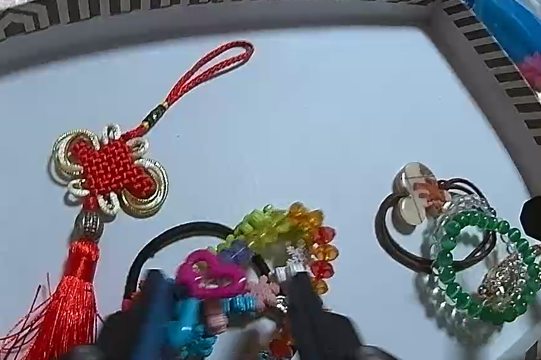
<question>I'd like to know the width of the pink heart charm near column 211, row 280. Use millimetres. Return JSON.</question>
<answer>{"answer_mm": 15}</answer>
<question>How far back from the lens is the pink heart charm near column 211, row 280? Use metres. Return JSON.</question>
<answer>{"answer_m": 0.133}</answer>
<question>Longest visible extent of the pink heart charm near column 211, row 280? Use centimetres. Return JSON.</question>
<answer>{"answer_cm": 2.3}</answer>
